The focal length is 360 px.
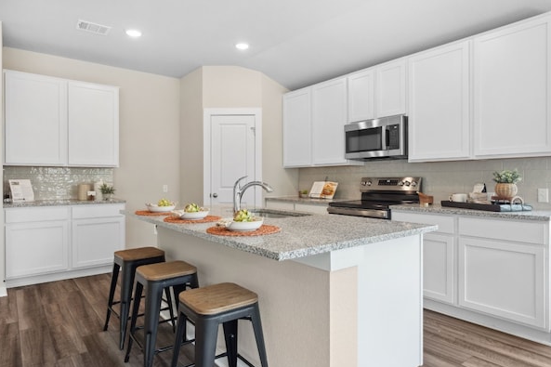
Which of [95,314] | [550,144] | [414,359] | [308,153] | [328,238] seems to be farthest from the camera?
[308,153]

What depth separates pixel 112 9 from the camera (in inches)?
132

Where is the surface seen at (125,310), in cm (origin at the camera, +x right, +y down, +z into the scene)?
(-103, 88, 250)

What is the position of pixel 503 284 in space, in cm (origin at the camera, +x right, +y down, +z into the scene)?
(169, 75, 268)

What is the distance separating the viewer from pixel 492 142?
2.98m

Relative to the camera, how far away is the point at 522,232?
101 inches

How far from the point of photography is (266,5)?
10.7 ft

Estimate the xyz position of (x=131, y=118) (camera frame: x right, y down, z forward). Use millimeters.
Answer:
(-2017, -912, 5081)

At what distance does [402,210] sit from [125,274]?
7.78 feet

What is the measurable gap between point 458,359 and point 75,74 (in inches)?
199

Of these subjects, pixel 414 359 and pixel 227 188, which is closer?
pixel 414 359

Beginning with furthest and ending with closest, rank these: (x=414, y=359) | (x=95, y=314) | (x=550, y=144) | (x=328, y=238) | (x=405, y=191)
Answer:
(x=405, y=191) > (x=95, y=314) > (x=550, y=144) > (x=414, y=359) > (x=328, y=238)

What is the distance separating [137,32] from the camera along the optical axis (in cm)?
385

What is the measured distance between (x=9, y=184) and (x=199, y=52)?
105 inches

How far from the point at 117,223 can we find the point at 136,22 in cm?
234

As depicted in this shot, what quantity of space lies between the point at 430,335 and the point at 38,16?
175 inches

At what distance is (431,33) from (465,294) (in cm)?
235

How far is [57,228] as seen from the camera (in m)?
4.10

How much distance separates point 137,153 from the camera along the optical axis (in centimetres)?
514

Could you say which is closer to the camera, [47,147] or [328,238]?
[328,238]

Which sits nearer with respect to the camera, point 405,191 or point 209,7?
point 209,7

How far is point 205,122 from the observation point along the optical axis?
4879 millimetres

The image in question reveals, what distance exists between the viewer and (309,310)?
1.64m
